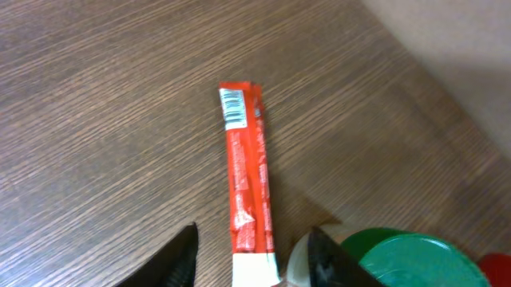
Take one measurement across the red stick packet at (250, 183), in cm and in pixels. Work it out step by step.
Actual size ≈ 2.6 cm
Edge pixels: (229, 185), (267, 183)
Size in pixels = √((267 − 229)² + (185 − 183)²) = 38 px
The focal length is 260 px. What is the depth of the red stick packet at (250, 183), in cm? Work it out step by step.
Depth = focal length × actual size ÷ size in pixels = 260 × 2.6 ÷ 38 = 17.8 cm
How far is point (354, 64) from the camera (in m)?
0.228
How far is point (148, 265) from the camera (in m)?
0.064
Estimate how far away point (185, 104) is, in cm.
19.8
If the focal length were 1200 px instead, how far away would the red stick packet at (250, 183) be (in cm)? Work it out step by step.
Depth = focal length × actual size ÷ size in pixels = 1200 × 2.6 ÷ 38 = 82.1 cm
